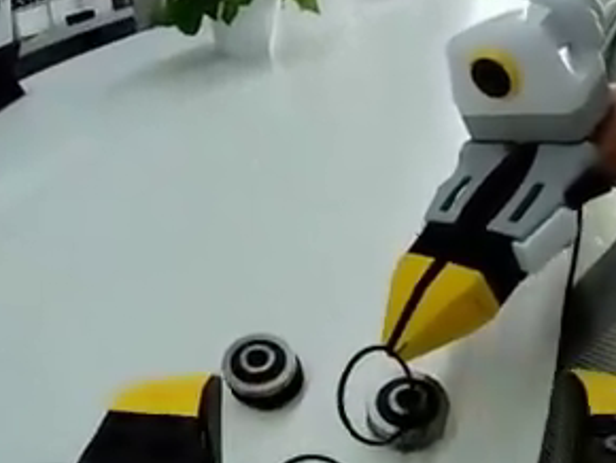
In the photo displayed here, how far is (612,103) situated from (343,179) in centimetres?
26.2

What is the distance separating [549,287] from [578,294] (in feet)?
0.08

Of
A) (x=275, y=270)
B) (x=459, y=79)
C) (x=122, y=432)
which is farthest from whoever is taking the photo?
(x=275, y=270)

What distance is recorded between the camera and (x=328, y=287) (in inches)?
12.24

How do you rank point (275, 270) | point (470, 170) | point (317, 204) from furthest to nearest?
point (317, 204) > point (275, 270) > point (470, 170)

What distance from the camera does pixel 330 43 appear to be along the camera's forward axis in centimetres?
86.0

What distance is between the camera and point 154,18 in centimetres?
147.8

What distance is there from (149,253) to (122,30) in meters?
2.58

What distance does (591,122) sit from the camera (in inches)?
6.93

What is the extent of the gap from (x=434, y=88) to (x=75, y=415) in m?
0.60

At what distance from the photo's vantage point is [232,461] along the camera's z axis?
213mm

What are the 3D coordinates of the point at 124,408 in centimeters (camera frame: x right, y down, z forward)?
(-4.5, 4.2, 9.5)

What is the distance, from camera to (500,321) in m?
0.27

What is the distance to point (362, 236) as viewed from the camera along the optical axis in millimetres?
352

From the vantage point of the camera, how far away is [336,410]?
23.3 cm

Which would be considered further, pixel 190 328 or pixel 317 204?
pixel 317 204

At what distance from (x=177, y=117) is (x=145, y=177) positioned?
0.538 feet

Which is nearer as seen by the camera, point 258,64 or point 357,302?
point 357,302

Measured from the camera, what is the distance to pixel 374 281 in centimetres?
31.1

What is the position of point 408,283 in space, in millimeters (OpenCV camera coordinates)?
(45, 24, 199)

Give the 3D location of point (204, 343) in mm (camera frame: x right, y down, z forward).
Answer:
(-68, 72, 281)

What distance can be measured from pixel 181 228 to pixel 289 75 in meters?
0.41
